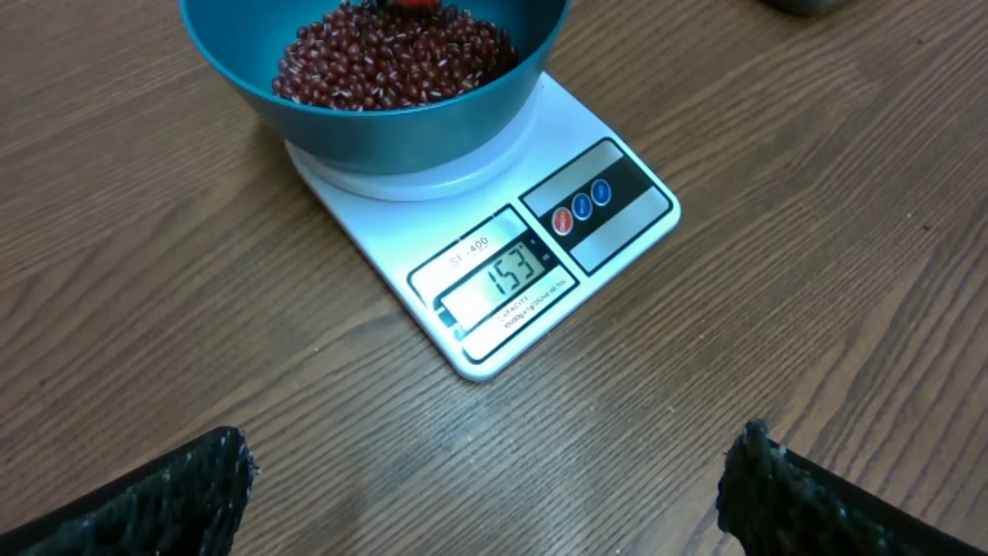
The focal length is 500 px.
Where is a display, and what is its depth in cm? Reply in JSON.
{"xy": [513, 269], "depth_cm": 24.9}
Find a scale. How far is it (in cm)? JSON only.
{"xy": [496, 237], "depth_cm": 25.4}
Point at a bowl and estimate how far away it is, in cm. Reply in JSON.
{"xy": [389, 141], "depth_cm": 19.8}
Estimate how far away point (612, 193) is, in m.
0.270
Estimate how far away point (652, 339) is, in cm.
25.6
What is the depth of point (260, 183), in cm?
28.8
